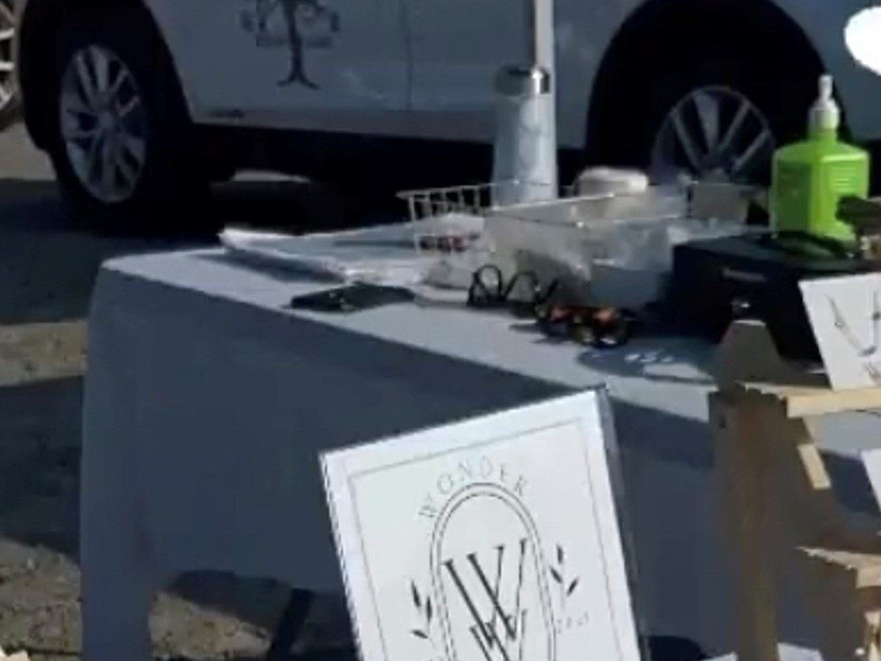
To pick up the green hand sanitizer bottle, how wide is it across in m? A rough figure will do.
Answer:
0.1m
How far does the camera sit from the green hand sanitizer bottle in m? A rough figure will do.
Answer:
3.8m
